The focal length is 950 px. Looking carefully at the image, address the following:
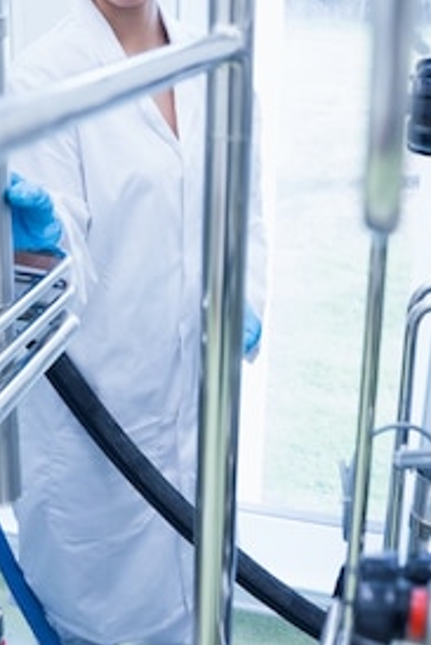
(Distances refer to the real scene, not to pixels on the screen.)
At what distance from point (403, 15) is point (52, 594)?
1350 millimetres

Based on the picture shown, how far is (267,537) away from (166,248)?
3.13 feet

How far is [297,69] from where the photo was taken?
1.91 metres

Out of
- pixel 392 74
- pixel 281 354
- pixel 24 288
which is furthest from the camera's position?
pixel 281 354

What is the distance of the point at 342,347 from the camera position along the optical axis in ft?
10.1

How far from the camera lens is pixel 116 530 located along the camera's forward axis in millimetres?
1488

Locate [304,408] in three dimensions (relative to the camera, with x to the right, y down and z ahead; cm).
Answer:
(26, 25, 280)

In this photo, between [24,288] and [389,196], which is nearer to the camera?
[389,196]

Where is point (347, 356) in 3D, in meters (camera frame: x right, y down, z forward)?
(0.42, 0.11, 3.03)

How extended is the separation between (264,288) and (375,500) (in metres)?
0.85

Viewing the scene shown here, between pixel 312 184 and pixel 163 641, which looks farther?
pixel 312 184

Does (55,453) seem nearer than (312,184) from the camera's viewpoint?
Yes

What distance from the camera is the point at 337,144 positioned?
2173 millimetres

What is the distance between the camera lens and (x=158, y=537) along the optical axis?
151cm

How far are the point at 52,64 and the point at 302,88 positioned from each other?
74cm

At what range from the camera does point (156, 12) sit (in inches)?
59.2

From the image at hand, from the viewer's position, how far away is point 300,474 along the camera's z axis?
2.42 meters

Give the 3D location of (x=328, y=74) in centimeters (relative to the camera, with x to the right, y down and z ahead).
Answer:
(25, -54, 205)

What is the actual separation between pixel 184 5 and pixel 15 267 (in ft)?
3.01

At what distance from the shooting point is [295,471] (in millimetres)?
2432

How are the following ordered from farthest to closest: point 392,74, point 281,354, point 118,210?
point 281,354 > point 118,210 > point 392,74

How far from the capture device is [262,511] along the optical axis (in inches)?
85.6

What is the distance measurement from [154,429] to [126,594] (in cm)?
27
